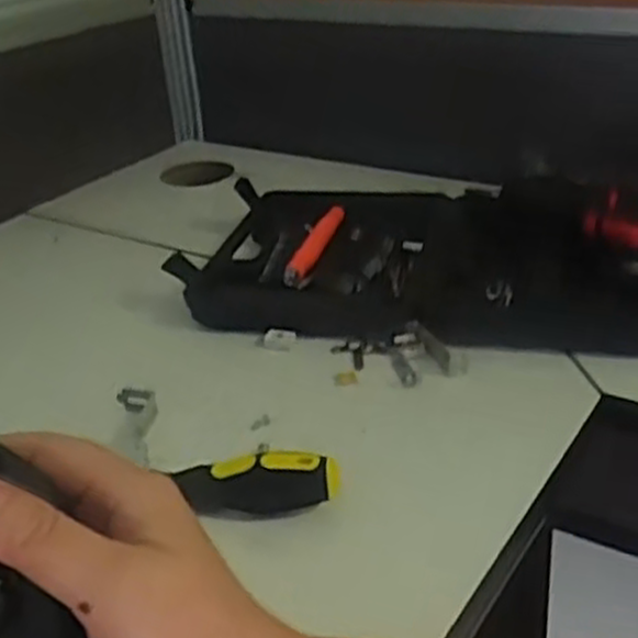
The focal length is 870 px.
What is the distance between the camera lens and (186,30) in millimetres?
963

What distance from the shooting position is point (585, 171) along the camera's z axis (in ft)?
2.40

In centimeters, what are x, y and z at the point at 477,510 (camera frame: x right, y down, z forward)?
(8.4, 10.2, 46.4)

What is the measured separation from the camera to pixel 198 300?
622 mm

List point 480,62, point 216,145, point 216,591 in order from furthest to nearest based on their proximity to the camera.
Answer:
point 216,145, point 480,62, point 216,591

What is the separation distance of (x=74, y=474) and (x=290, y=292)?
1.173ft

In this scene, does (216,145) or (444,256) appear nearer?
(444,256)

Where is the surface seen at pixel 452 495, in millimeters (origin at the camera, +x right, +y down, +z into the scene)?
(73, 96, 473)

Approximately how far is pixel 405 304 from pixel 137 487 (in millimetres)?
360

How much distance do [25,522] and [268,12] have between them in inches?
28.17

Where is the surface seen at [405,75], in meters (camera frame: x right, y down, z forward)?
(0.079, -0.221, 0.790)

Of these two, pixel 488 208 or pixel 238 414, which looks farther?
pixel 488 208

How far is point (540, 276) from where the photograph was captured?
2.011ft

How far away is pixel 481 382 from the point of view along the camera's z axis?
0.54 metres

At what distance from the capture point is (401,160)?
0.87 metres

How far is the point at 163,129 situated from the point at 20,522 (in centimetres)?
82.8

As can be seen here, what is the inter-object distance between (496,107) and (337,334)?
286 mm

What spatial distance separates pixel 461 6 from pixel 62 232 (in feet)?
1.33

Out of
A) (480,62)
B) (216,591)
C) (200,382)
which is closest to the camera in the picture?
(216,591)

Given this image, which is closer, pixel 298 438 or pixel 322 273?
pixel 298 438

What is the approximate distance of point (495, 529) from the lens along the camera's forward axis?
453 millimetres

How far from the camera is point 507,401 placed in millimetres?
524

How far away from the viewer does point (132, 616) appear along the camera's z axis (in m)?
0.23
